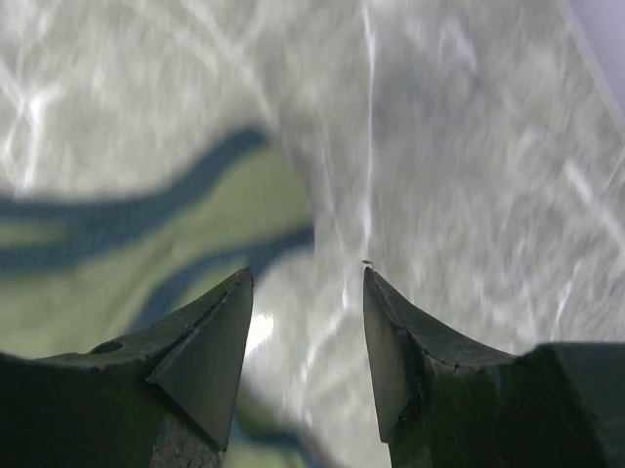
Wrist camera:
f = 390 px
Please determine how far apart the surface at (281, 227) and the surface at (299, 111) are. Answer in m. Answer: 0.062 m
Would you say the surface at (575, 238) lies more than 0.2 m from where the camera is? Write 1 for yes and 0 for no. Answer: 1
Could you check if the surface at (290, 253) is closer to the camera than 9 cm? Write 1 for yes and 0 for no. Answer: 0
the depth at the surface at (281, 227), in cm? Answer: 21.1 cm
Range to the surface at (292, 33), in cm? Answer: 19.2 cm
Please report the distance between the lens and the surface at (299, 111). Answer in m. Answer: 0.200 m
